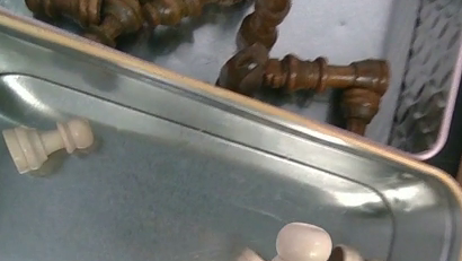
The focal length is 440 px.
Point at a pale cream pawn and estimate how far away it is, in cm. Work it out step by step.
Position in the image: (29, 147)
Endpoints: (10, 152), (91, 130)
Apparent size = √((91 - 10)² + (152 - 130)²) = 84 px
Real size ≈ 2.8 cm
Distance from the camera = focal length × real size / apparent size = 440 × 2.8 / 84 = 14.7 cm
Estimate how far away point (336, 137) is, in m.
0.145
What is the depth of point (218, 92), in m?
0.135
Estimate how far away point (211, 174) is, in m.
0.183
